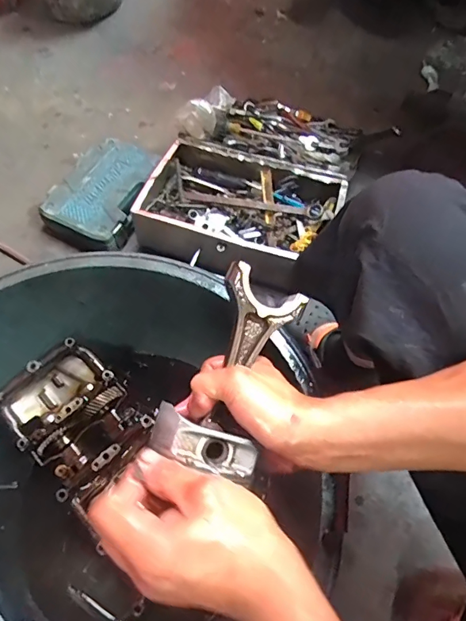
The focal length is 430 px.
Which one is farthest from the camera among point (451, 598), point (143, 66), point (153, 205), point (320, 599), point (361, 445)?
point (143, 66)

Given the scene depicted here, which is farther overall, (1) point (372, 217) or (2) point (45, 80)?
(2) point (45, 80)

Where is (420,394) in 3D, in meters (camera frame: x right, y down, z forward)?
(0.137, 0.062, 0.313)

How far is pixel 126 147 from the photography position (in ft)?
3.351

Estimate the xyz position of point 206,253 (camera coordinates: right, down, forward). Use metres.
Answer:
(-0.054, -0.117, 0.882)

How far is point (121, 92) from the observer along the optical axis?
47.42 inches

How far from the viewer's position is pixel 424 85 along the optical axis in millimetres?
1221

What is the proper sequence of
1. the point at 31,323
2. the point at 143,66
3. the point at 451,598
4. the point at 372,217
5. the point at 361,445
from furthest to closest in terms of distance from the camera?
the point at 143,66, the point at 31,323, the point at 451,598, the point at 372,217, the point at 361,445

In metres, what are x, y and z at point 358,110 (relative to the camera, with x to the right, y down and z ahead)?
(0.388, -0.620, 1.326)

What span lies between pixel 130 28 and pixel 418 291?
162.7cm

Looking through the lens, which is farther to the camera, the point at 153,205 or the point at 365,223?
the point at 153,205

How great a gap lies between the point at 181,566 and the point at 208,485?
0.046 metres

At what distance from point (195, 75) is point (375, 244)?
1.169m

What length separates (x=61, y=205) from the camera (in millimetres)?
941

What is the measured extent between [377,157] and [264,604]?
1042 mm

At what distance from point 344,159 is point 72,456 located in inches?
32.49

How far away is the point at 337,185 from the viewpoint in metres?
0.900

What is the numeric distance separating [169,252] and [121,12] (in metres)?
1.099

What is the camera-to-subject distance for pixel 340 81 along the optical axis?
131.2cm

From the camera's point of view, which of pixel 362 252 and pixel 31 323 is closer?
pixel 362 252

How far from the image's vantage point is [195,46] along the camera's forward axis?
1.236m

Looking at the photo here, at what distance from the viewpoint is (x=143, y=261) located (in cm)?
61.8

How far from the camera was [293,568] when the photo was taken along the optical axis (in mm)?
246
